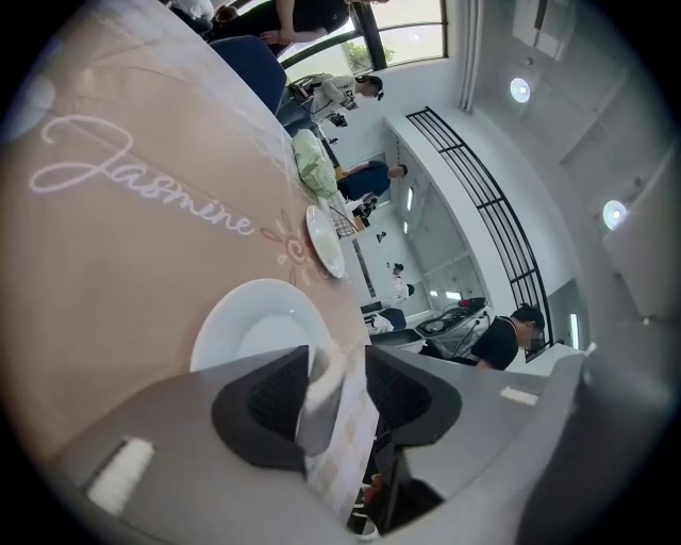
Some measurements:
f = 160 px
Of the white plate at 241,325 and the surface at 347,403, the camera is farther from the surface at 347,403.
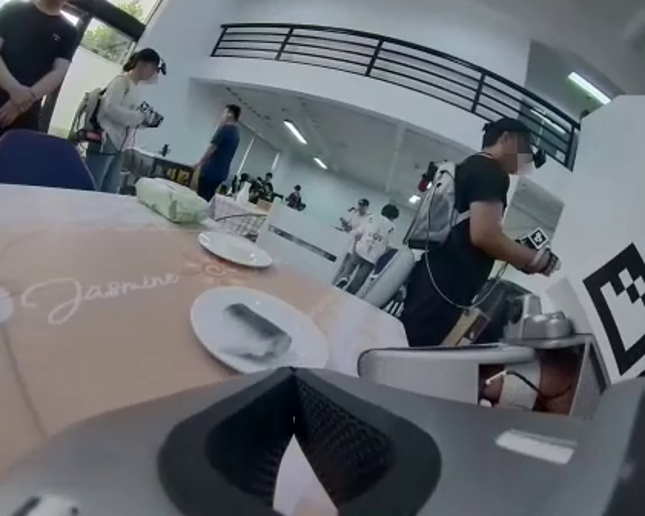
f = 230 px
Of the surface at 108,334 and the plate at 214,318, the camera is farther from the plate at 214,318.
